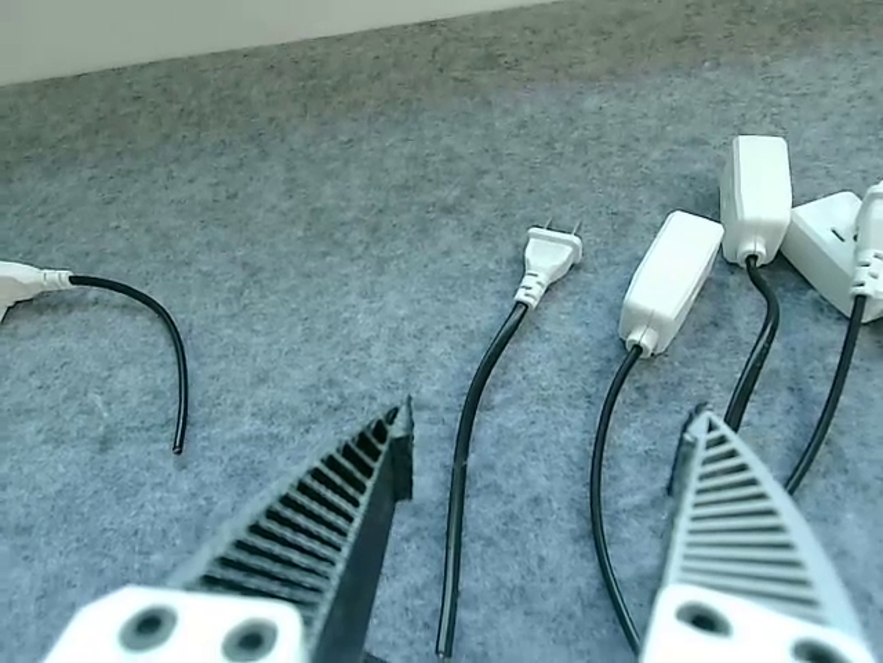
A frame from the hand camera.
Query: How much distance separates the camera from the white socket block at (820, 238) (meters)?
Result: From the lens, the white socket block at (820, 238) is about 0.231 meters away.
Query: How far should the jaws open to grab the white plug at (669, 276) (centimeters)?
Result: A gripper closing on the white plug at (669, 276) needs an opening of about 2.1 centimeters.
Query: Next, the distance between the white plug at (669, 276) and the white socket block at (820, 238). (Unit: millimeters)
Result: The Euclidean distance from the white plug at (669, 276) to the white socket block at (820, 238) measures 63 millimeters.
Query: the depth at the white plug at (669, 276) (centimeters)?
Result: The white plug at (669, 276) lies at roughly 21.9 centimeters from the camera.
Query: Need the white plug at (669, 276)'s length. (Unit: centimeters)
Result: Tip to tip, the white plug at (669, 276) measures about 5.5 centimeters.
